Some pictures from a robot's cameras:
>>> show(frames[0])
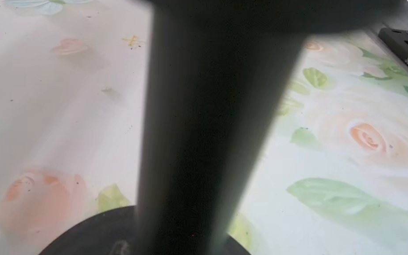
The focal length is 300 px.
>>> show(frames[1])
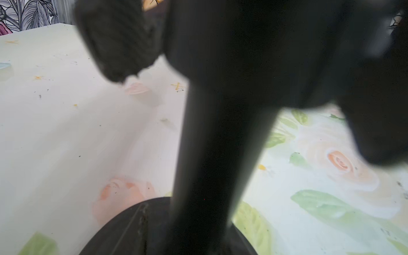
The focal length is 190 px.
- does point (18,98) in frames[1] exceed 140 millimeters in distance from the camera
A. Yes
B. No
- A.
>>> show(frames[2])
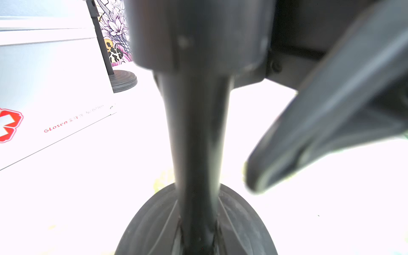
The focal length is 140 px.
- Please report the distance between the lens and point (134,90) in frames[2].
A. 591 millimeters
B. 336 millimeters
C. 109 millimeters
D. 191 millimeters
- B.
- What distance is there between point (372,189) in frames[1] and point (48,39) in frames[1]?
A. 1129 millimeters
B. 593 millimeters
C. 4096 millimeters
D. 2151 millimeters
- B.
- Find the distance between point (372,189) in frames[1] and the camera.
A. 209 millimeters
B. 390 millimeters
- A.
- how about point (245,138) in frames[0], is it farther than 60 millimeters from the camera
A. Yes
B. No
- B.
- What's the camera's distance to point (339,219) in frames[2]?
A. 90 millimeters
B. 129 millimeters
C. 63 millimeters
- B.
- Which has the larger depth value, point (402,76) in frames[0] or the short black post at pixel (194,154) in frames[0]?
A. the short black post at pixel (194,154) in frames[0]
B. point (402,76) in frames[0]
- B.
